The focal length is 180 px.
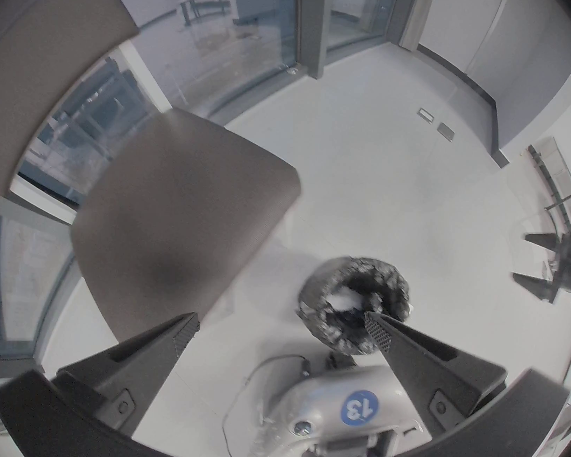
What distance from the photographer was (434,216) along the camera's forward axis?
0.69 meters

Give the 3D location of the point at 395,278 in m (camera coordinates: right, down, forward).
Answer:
(0.261, 0.118, 0.386)

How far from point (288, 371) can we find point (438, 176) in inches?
43.53

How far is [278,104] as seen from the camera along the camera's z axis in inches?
34.71

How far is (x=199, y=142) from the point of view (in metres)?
0.26

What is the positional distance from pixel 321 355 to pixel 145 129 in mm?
824

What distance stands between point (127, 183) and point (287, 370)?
2.335 ft

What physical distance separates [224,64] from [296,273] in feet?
3.11

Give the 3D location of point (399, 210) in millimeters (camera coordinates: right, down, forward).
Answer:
(486, -76, 701)

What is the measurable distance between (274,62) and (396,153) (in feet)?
2.69

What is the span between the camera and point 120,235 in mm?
220

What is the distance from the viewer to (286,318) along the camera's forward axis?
0.60 meters

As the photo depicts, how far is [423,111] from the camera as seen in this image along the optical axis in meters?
0.89

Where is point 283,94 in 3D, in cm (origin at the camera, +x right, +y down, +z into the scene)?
(-0.4, -77.5, 90.7)

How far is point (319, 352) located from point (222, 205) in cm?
60.8

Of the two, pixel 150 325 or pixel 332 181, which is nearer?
pixel 150 325

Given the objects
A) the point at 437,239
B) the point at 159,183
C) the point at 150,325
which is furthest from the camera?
the point at 437,239

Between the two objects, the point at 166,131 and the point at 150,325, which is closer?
the point at 150,325

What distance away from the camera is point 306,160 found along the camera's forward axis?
77.1 cm

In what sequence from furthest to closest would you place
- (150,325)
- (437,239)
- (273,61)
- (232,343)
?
(273,61) → (437,239) → (232,343) → (150,325)

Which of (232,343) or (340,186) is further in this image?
(340,186)

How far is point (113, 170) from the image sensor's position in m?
0.26

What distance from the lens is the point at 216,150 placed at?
25.6cm
